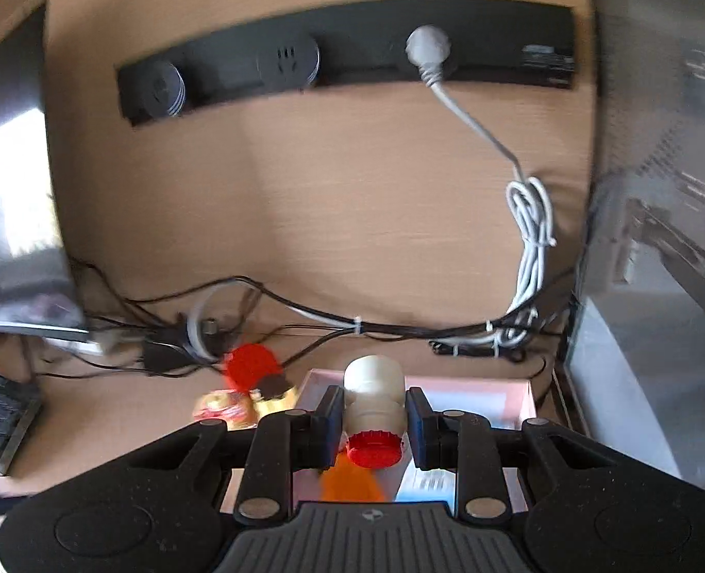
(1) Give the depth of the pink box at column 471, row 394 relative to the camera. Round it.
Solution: Approximately 30 centimetres.
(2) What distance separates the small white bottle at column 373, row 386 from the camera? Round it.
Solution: Approximately 13 centimetres.
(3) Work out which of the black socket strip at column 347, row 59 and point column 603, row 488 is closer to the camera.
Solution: Point column 603, row 488.
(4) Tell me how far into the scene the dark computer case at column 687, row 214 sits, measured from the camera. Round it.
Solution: Approximately 15 centimetres.
